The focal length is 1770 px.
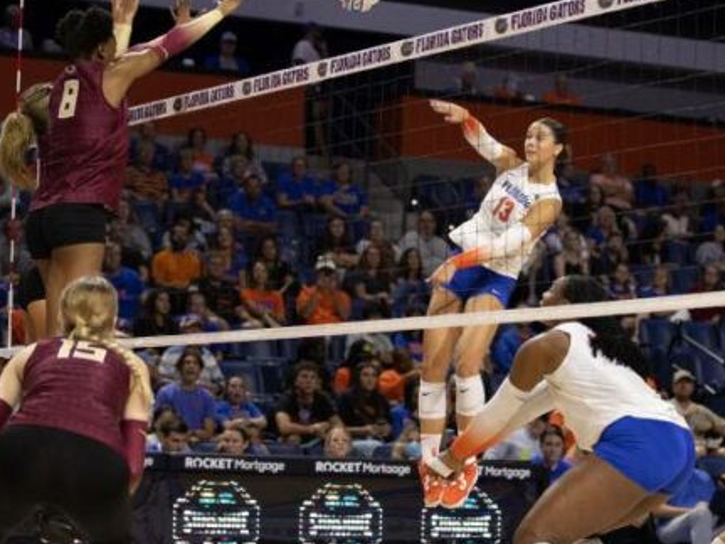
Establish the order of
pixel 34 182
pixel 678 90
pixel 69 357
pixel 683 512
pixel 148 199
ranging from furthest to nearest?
pixel 678 90 → pixel 148 199 → pixel 683 512 → pixel 34 182 → pixel 69 357

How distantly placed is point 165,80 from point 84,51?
14.1m

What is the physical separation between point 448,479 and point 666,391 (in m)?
8.89

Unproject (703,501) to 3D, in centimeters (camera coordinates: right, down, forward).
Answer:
(297, 199, 1543)

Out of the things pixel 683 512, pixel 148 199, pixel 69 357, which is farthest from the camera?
pixel 148 199

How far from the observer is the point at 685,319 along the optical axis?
20.2 meters

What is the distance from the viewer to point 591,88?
25740 millimetres

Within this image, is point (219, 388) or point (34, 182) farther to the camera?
point (219, 388)

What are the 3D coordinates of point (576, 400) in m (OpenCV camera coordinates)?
(0.98, 0.59, 8.17)

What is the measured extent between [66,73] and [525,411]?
9.53 feet

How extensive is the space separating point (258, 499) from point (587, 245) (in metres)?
7.02

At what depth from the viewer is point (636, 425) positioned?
8.00 metres

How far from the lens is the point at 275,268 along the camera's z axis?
17965 millimetres

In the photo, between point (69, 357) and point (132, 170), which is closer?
point (69, 357)

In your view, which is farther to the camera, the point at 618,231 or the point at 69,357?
the point at 618,231

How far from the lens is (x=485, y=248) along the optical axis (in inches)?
405

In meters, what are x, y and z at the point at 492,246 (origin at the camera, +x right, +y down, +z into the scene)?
(0.75, -0.15, 10.29)

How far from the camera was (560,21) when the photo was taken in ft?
30.7

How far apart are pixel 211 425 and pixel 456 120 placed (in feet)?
18.8

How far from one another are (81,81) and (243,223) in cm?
1024

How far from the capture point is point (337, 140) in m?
22.0

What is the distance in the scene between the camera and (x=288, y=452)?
49.9 ft

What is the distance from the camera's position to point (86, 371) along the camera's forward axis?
23.5 feet
